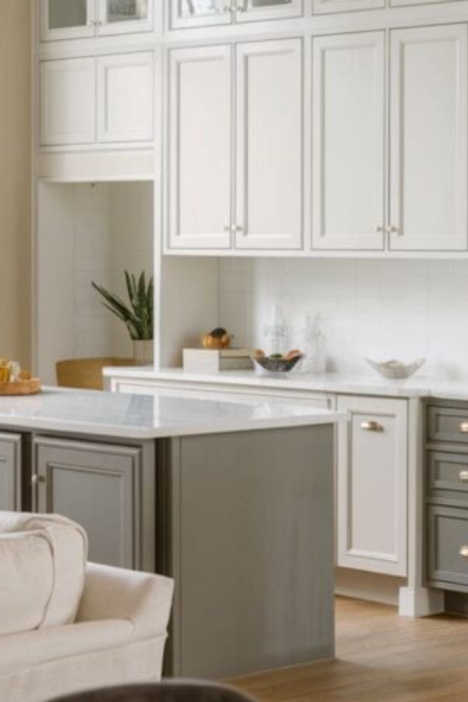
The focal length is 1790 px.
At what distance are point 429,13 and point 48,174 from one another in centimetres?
239

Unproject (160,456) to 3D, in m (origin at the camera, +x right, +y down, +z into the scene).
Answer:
(-0.22, 0.32, 5.48)

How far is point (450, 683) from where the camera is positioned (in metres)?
5.78

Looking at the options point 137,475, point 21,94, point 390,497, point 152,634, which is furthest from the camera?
point 21,94

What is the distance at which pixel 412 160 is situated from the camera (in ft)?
22.8

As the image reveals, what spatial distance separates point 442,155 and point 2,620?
3.55 m

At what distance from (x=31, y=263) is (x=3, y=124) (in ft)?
2.25

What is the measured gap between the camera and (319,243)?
7312 millimetres

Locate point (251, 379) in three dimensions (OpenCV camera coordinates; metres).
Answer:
(0.07, 0.12, 7.39)

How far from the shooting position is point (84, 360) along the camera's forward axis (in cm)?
858

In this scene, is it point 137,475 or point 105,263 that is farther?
point 105,263

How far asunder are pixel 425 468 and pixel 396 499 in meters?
0.16

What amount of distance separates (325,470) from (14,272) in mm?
3026

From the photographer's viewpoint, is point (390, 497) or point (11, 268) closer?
point (390, 497)

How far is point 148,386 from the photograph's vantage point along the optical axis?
309 inches

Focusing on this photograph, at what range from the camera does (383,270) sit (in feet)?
25.0

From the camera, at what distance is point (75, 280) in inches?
346

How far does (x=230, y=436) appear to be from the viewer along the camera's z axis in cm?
562

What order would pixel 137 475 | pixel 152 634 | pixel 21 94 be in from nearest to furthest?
pixel 152 634 → pixel 137 475 → pixel 21 94

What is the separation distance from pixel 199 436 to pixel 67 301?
331 cm

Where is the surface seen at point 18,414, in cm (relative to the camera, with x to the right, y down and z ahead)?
(-71, 21, 590)

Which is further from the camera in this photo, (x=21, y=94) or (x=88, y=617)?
(x=21, y=94)

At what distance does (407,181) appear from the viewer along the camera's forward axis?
6.98 meters
